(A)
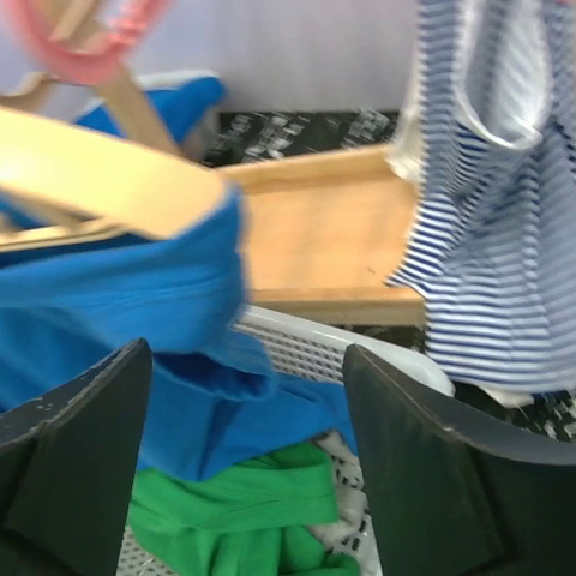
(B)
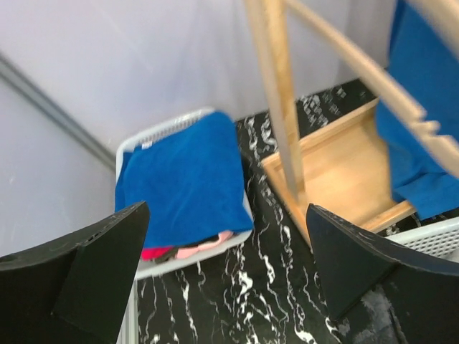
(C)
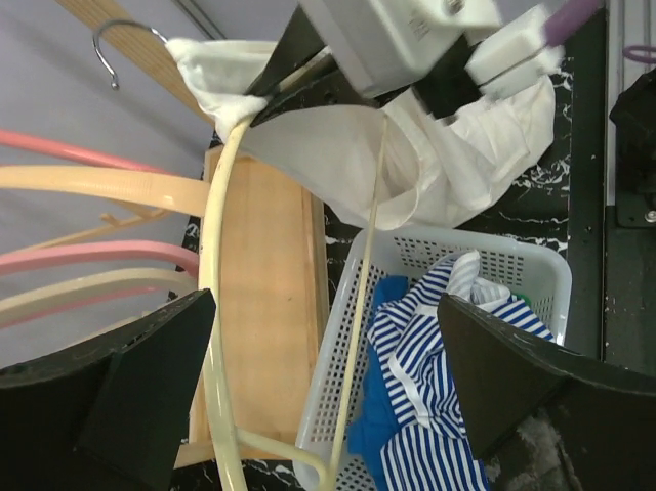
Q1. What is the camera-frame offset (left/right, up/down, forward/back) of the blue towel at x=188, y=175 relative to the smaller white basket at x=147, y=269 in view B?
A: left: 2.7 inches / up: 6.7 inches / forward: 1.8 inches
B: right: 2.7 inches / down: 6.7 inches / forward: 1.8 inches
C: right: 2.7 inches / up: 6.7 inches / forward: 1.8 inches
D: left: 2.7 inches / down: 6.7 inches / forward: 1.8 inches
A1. C: right: 2.7 inches / up: 6.7 inches / forward: 1.8 inches

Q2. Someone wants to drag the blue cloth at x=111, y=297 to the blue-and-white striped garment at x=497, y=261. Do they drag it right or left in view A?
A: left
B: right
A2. B: right

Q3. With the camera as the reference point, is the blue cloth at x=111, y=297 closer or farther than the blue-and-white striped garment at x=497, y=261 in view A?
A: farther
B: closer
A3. B: closer

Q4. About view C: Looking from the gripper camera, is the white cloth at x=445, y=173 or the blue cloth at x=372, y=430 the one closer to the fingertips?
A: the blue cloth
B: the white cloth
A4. B: the white cloth

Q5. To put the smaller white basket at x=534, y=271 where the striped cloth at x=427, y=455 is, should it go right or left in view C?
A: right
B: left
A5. B: left

